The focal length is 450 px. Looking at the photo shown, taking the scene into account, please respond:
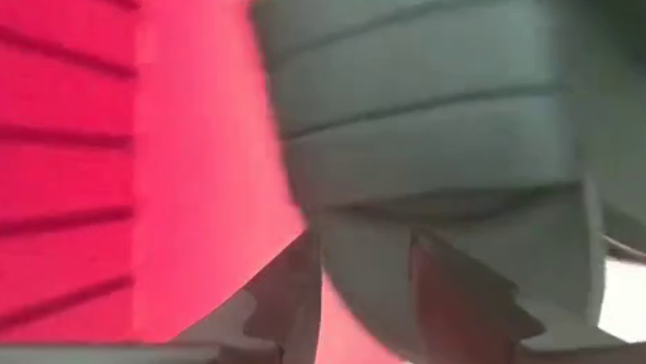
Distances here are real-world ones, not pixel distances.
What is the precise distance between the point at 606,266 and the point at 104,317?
0.207 meters

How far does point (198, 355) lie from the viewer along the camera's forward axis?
0.035m

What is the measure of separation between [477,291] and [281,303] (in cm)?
3.2

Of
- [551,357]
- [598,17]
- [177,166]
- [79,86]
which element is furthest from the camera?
[177,166]

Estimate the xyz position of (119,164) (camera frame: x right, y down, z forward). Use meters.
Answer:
(-0.094, -0.008, 0.207)

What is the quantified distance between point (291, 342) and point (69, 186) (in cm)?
15.3

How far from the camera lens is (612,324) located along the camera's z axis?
0.153m

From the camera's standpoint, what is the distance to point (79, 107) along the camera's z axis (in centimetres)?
18.2

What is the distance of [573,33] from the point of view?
15.4 centimetres

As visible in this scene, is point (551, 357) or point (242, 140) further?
point (242, 140)

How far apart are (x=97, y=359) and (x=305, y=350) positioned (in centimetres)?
4.7

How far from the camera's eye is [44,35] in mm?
164

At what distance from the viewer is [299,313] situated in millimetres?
68

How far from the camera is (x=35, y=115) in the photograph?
0.533 ft

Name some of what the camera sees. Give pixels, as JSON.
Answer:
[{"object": "ribbed strap", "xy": [422, 82]}]

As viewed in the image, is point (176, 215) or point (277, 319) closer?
point (277, 319)

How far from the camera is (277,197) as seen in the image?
0.672 feet

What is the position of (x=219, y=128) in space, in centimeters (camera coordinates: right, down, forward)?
(-4.9, -2.6, 21.1)
